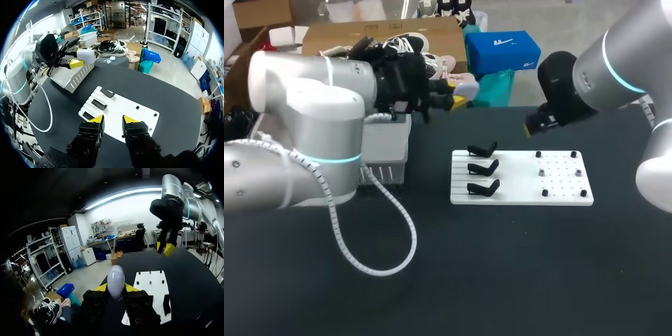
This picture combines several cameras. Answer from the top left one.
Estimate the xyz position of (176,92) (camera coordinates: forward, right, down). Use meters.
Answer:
(0.297, 0.347, 0.024)

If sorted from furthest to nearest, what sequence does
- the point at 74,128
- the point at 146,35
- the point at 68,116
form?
1. the point at 146,35
2. the point at 68,116
3. the point at 74,128

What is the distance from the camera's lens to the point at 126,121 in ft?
0.30

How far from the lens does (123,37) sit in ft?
8.39

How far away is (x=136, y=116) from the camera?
252mm

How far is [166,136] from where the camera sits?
193 mm

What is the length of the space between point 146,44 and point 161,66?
0.68 metres

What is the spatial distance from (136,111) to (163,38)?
10.008 feet

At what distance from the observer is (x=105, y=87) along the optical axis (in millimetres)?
345

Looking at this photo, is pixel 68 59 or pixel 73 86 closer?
pixel 68 59

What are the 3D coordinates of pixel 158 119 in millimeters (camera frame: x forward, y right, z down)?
(240, 181, 127)

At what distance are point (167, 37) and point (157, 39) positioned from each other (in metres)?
0.48

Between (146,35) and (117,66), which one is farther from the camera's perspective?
(146,35)

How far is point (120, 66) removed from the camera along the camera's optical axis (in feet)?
1.39

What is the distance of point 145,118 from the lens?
0.24 metres

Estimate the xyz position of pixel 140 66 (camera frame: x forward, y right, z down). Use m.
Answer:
(1.092, 0.438, -0.346)

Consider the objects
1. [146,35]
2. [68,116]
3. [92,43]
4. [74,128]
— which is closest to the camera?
[74,128]

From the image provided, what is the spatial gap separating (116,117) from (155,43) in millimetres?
3046

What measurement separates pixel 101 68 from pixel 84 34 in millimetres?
1415

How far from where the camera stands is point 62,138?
20.9 cm

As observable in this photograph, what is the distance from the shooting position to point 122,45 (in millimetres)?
676

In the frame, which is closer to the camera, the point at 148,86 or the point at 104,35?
the point at 148,86

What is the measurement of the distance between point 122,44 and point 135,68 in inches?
22.32
